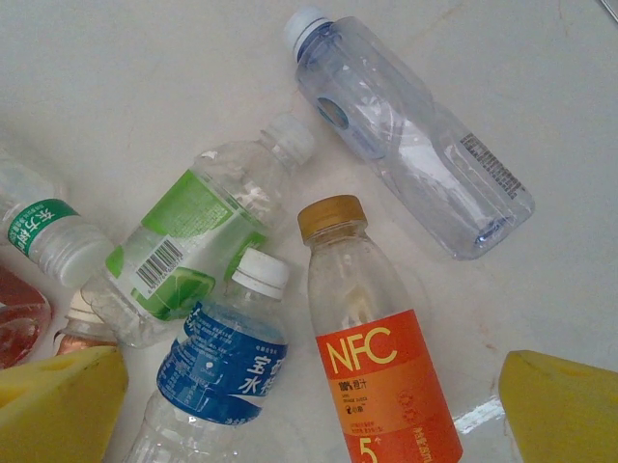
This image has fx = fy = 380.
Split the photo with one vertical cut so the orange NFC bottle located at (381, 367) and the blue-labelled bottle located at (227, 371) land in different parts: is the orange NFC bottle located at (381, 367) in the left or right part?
right
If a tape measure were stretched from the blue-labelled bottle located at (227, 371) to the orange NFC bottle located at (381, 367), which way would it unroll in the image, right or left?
right
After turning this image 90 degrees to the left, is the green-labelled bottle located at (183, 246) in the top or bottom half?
bottom
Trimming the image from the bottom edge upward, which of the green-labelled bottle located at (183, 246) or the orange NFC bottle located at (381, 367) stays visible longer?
the green-labelled bottle
